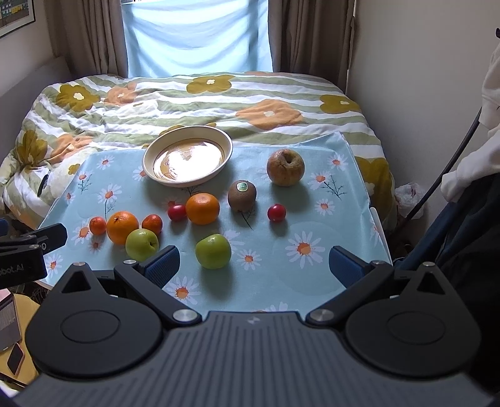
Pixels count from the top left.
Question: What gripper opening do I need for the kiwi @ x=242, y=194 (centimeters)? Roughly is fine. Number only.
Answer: 5

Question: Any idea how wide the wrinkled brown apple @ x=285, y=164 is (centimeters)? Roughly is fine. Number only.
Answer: 7

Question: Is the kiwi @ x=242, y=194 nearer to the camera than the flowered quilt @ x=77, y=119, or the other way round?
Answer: kiwi

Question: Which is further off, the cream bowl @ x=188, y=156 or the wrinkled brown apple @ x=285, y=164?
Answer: cream bowl

